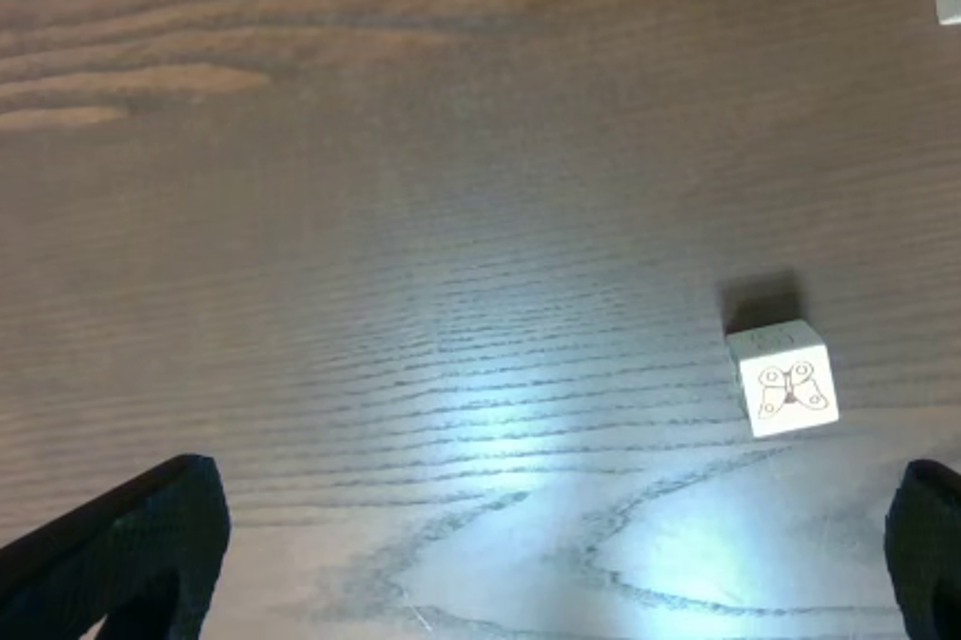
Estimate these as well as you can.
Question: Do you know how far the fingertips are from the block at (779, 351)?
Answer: The block at (779, 351) is 17.1 centimeters away.

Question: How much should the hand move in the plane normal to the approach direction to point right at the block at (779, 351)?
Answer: Move the gripper 7.9 centimeters right and 7.1 centimeters down.

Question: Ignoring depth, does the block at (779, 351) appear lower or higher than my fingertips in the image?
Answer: The block at (779, 351) is higher in the image.

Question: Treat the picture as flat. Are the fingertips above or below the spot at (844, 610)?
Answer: In the picture, the fingertips are above the spot at (844, 610).

